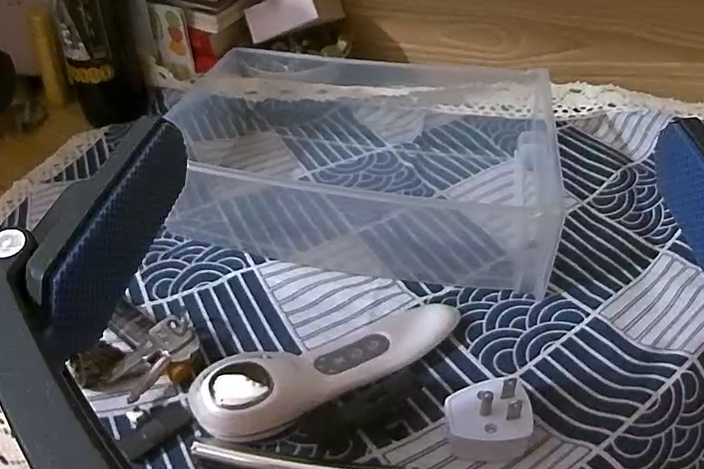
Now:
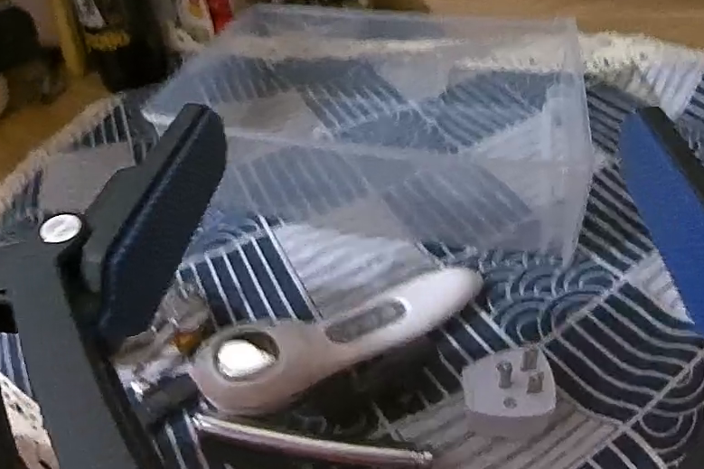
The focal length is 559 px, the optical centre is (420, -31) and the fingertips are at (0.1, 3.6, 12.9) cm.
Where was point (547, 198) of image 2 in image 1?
[519, 239]
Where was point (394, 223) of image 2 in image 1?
[374, 261]
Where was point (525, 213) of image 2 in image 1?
[498, 254]
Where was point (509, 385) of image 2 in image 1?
[489, 412]
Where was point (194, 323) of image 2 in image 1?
[185, 355]
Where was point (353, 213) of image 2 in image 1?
[334, 251]
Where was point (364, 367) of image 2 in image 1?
[350, 397]
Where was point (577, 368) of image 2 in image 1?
[550, 397]
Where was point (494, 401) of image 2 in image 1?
[476, 427]
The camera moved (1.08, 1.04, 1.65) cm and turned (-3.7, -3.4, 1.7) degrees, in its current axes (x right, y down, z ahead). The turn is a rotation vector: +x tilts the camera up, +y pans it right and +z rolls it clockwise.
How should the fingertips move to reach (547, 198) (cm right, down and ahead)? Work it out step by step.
Match in image 1: (519, 239)
Lens distortion: too large to triangulate
Depth by eye ≈ 26.0 cm
Right of the camera ≈ 6.4 cm
Down from the camera ≈ 11.6 cm
From the fingertips = (right, down, depth) − fingertips = (6.4, 11.6, 26.0) − (0.1, 3.6, 12.9) = (6.3, 8.0, 13.1) cm
Between the fingers? no
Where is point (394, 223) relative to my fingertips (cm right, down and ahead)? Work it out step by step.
Match in image 1: (374, 261)
Lens distortion: too large to triangulate
Depth by eye ≈ 29.0 cm
Right of the camera ≈ -1.5 cm
Down from the camera ≈ 14.3 cm
From the fingertips = (right, down, depth) − fingertips = (-1.5, 14.3, 29.0) − (0.1, 3.6, 12.9) = (-1.6, 10.7, 16.1) cm
Between the fingers? no
